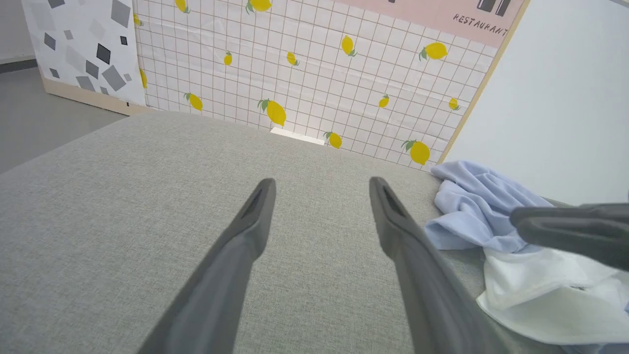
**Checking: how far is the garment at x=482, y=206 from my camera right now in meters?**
0.313 m.

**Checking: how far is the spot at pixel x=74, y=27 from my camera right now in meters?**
0.884 m.

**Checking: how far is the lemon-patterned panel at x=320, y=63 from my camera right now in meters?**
0.834 m.

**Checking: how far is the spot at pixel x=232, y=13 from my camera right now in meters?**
0.793 m.

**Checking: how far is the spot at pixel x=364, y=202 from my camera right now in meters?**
0.316 m.

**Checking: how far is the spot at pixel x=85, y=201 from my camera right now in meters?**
0.232 m.

